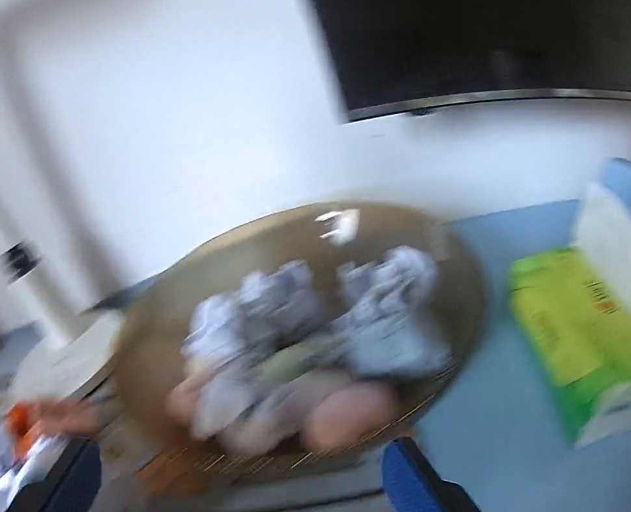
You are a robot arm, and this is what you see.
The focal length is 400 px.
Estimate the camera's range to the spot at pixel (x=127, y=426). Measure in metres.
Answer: 0.280 metres.
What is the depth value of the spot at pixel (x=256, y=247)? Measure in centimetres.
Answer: Roughly 37.8 centimetres from the viewpoint.
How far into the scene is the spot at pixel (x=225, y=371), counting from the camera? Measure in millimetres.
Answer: It's about 225 millimetres away.
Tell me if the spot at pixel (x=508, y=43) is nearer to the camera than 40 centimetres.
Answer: Yes
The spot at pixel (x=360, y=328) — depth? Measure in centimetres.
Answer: It's roughly 22.5 centimetres from the lens.
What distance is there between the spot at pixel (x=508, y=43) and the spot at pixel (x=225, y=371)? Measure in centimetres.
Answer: Roughly 32.7 centimetres.
